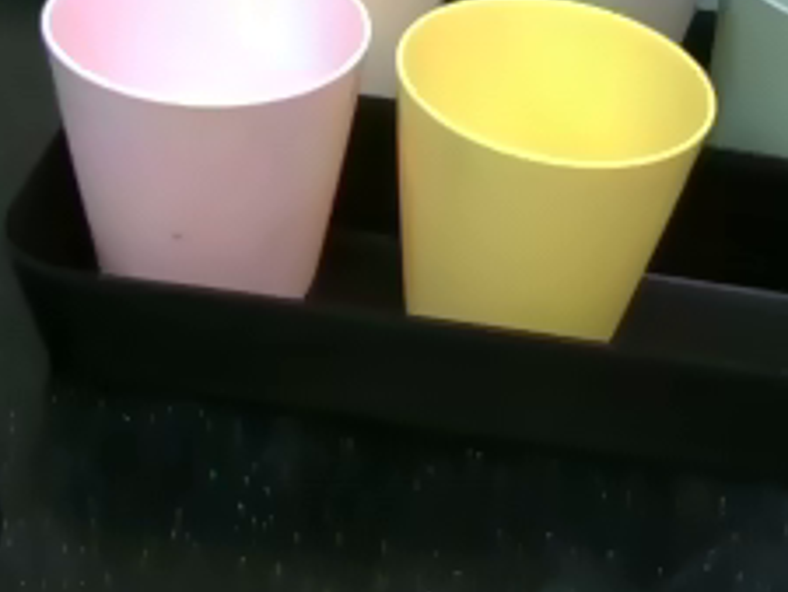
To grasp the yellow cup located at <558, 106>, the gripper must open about 6.4 centimeters.
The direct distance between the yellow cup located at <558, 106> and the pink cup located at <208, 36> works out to 9.5 centimeters.
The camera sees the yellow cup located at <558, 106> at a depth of 30.1 centimeters.
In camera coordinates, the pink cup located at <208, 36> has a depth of 30.1 centimeters.
